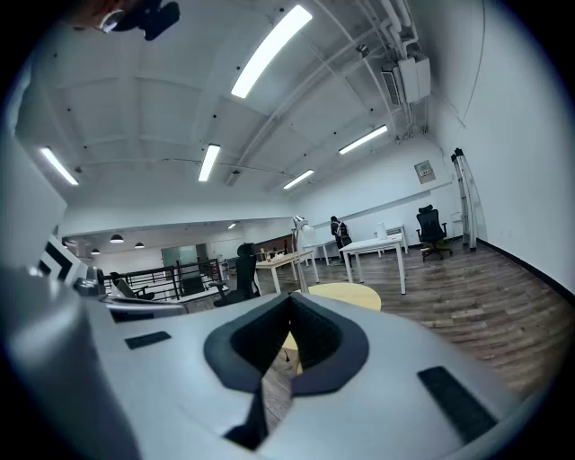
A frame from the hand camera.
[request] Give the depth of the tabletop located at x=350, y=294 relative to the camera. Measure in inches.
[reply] approximately 24.5 in
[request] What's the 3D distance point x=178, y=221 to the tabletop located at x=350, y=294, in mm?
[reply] approximately 4383 mm
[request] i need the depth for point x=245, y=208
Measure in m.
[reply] approximately 4.738 m
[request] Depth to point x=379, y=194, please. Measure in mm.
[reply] approximately 3579 mm
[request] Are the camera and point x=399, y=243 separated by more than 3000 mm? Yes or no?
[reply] no
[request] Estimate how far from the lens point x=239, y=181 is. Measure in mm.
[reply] approximately 4476 mm
